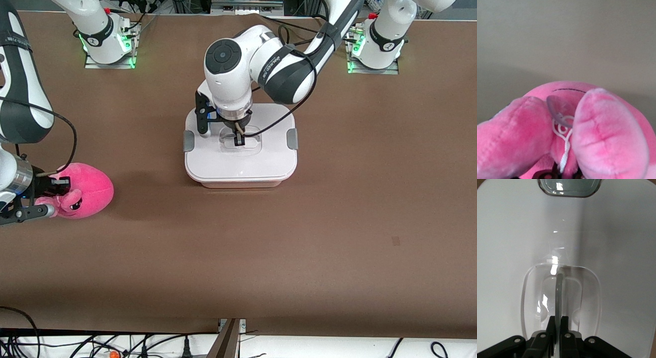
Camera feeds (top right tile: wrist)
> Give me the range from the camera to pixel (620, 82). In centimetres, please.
Its depth is about 35.7 centimetres.
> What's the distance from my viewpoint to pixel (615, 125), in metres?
It's about 0.121 metres away.
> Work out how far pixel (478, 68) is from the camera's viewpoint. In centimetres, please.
It's 39.1 centimetres away.
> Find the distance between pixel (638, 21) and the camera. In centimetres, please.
Maybe 33.2 centimetres.
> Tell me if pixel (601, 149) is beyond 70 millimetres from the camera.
yes
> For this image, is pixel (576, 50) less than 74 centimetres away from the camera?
yes
